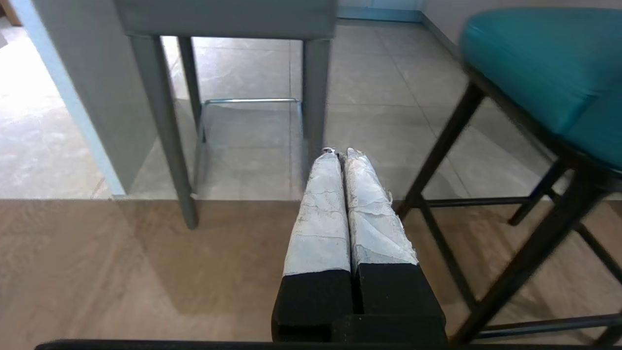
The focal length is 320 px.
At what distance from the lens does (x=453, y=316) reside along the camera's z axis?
2.555 ft

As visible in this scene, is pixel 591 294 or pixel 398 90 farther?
pixel 398 90

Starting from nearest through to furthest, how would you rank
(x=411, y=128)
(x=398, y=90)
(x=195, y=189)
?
(x=195, y=189), (x=411, y=128), (x=398, y=90)

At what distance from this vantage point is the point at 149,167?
109.5 centimetres

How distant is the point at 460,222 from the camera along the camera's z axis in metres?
1.00

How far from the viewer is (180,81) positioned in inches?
60.47

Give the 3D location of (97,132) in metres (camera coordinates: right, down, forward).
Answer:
(-0.572, -0.114, 0.846)

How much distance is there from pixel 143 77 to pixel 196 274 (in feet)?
1.62

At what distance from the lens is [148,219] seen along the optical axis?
0.94m

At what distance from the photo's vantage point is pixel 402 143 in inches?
50.69

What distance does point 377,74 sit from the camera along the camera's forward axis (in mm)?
1725

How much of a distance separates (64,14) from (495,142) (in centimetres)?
147.9

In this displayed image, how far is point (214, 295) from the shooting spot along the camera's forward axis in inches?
30.79

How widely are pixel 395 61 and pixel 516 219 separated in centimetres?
121.5

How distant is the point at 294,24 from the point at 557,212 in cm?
51.9

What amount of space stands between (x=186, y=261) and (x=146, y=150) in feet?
1.64

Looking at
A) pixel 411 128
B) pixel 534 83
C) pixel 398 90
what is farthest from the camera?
pixel 398 90

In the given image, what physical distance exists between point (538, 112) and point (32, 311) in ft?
3.51

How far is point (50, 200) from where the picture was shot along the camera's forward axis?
3.161 feet

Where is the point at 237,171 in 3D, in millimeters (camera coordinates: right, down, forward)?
(-254, -13, 1107)

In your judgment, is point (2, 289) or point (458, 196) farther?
point (458, 196)

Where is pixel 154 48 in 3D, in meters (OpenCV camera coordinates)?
(-0.293, -0.237, 0.593)

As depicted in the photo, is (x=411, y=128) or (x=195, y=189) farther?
(x=411, y=128)
